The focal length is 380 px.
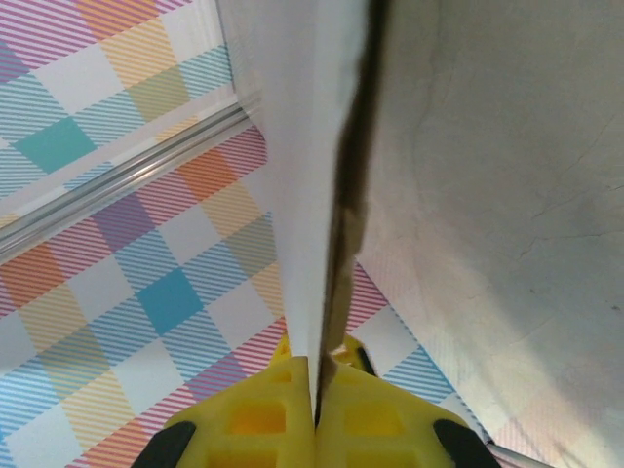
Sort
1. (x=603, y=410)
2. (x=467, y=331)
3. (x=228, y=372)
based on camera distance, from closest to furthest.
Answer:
(x=603, y=410), (x=467, y=331), (x=228, y=372)

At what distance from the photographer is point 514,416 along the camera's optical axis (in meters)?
0.439

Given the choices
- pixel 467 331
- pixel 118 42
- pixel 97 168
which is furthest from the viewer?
pixel 97 168

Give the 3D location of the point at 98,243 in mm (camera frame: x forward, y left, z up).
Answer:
(680, 372, -14)

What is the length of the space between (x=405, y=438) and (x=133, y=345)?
0.659 metres

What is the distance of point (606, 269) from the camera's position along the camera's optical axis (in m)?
0.222

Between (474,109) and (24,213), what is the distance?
0.730m

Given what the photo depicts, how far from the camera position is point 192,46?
1.891 ft

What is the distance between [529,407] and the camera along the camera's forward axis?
1.295ft

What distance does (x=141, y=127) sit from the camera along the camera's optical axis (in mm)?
654

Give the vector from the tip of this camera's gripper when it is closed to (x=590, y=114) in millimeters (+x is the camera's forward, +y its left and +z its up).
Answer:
(89, -134, 93)

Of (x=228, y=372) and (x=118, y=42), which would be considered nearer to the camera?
(x=118, y=42)

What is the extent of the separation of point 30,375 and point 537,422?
716mm

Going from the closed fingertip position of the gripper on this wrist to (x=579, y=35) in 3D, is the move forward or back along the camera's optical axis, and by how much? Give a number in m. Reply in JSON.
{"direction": "forward", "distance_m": 0.075}

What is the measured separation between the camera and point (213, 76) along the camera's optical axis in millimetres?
654

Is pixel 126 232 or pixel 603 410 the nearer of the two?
pixel 603 410

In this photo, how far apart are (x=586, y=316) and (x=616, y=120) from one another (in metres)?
0.143

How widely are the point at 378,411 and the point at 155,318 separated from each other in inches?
25.22

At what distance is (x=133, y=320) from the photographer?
64.0cm

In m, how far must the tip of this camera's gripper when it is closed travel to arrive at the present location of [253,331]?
0.571

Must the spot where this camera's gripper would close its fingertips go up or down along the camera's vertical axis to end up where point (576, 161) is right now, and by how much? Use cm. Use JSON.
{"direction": "up", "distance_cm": 7.4}

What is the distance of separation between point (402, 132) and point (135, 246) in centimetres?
53.9

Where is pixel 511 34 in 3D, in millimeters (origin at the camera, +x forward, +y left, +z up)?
(193, -104, 102)

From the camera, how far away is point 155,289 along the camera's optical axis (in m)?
0.658

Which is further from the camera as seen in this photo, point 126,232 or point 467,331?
point 126,232

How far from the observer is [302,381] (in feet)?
0.256

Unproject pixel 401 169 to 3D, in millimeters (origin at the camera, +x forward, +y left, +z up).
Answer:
(355, -87, 61)
